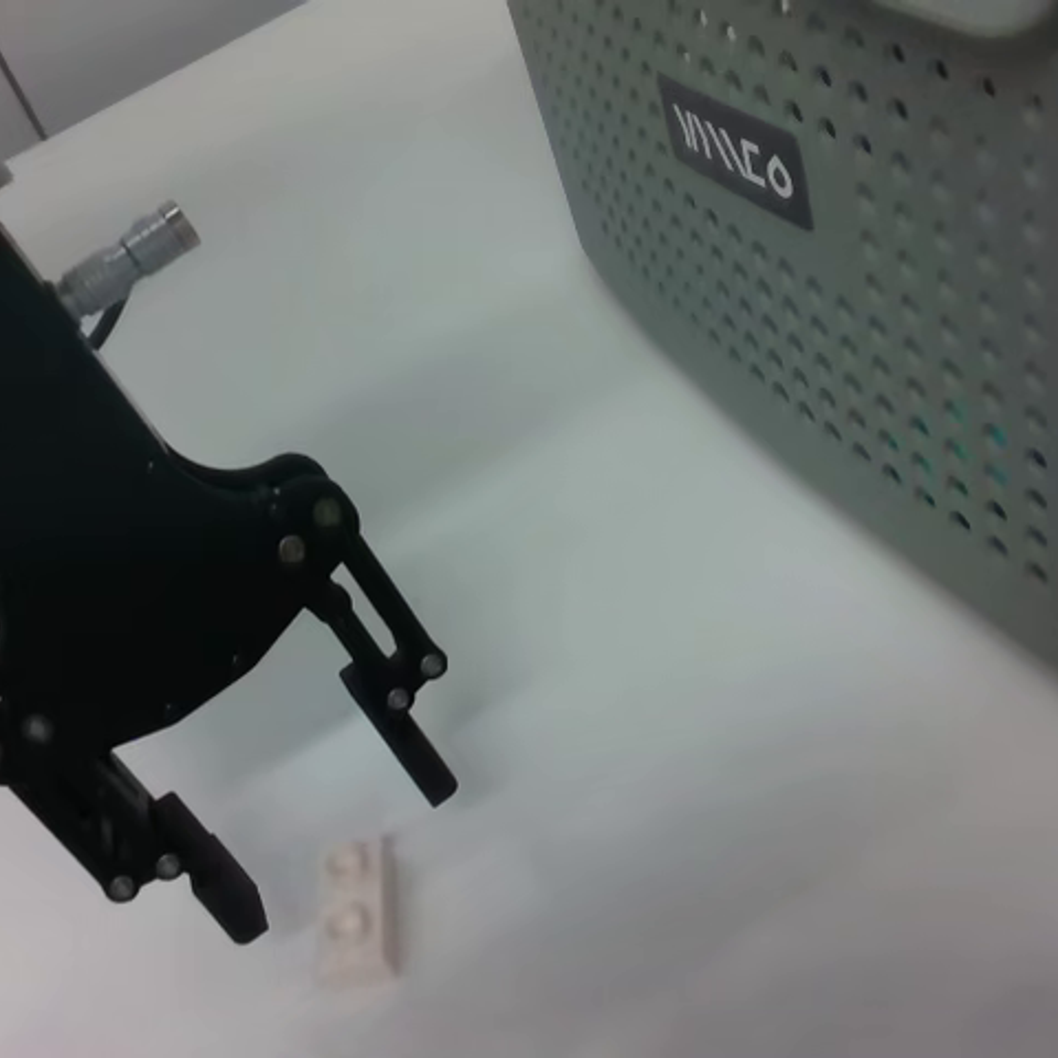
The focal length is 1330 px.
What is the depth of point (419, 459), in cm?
41.9
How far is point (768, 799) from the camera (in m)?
0.294
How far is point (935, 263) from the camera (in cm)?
24.0
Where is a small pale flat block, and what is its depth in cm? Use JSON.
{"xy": [362, 911], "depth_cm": 30.3}
